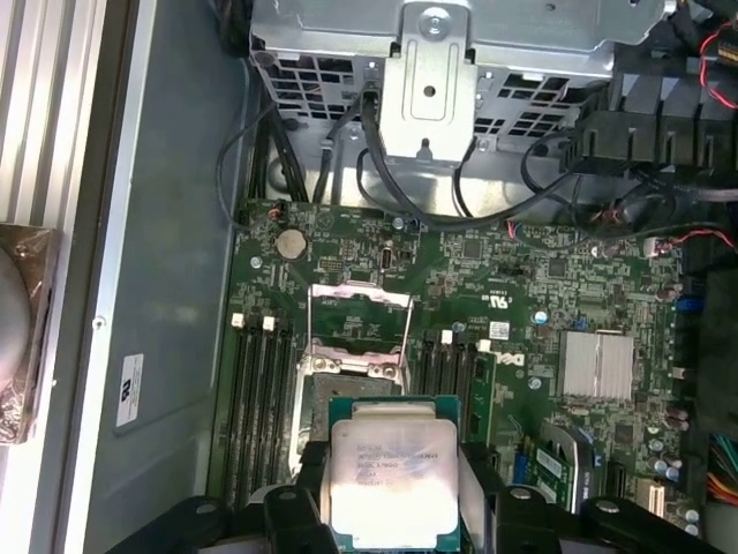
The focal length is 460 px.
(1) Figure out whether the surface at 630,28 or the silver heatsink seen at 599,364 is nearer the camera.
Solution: surface at 630,28
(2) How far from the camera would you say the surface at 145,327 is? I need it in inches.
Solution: 8.1
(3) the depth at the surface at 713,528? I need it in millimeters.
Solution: 280
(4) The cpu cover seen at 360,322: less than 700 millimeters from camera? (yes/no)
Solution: Yes
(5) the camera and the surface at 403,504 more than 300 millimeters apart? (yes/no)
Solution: No
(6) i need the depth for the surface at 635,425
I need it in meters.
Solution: 0.298
